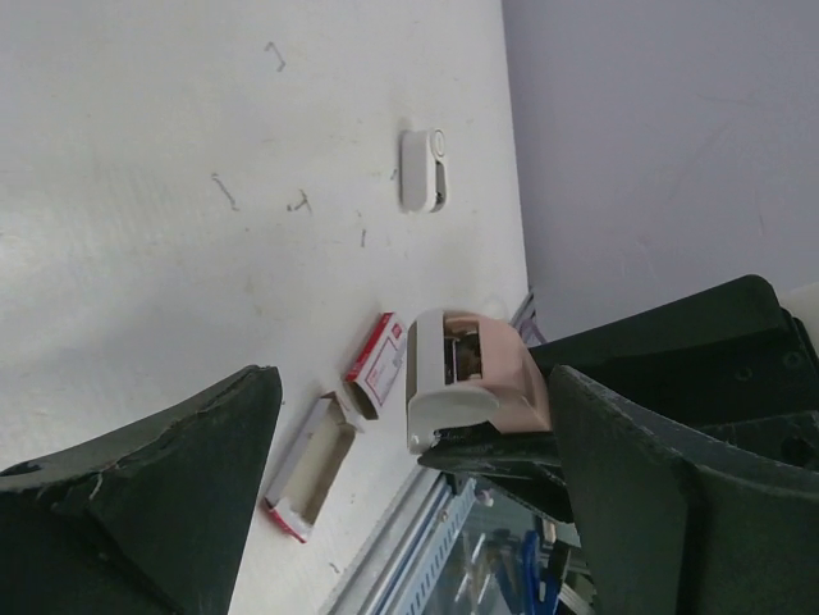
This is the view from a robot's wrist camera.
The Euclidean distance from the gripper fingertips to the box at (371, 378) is 18.3cm.
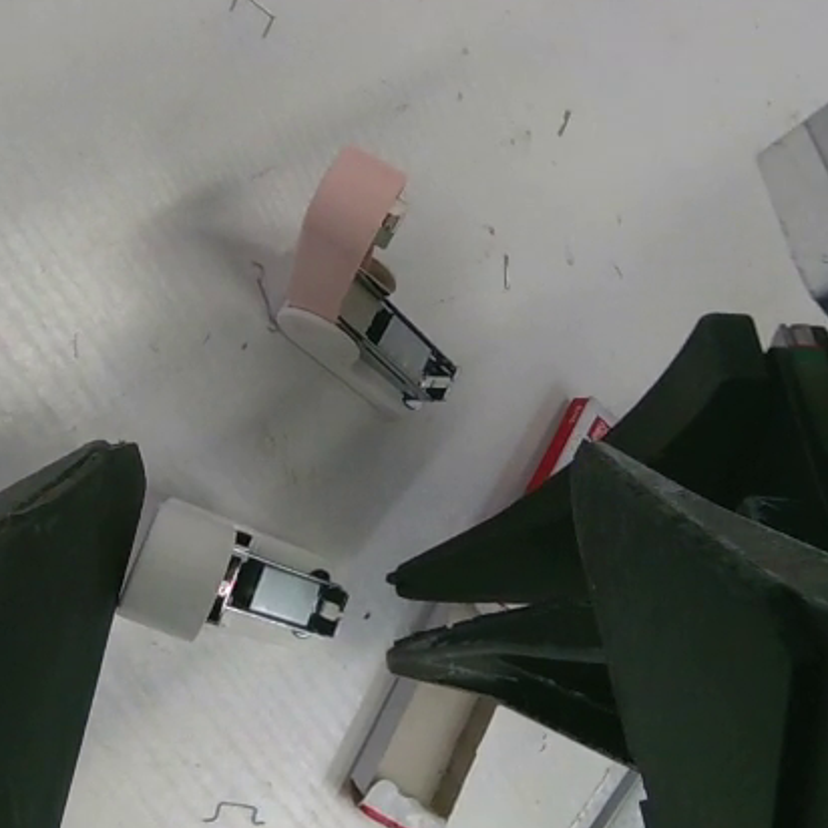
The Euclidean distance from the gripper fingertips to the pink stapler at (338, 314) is 6.7cm.
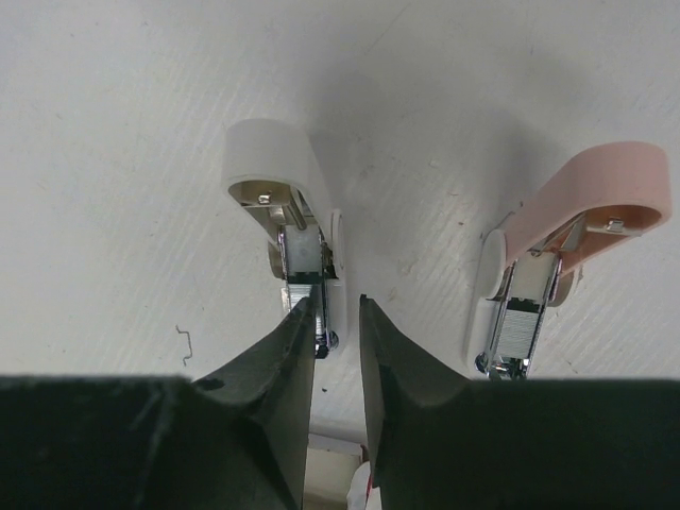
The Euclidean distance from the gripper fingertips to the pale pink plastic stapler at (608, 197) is 9.0cm.
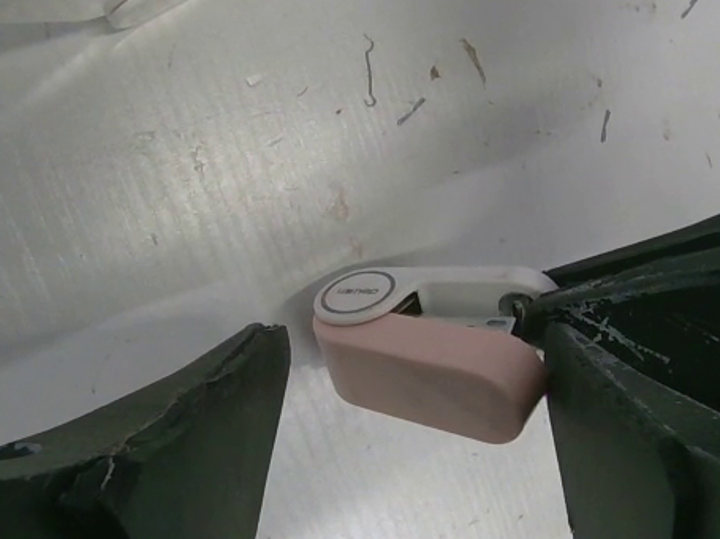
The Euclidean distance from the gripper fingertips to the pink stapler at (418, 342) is 0.3cm.
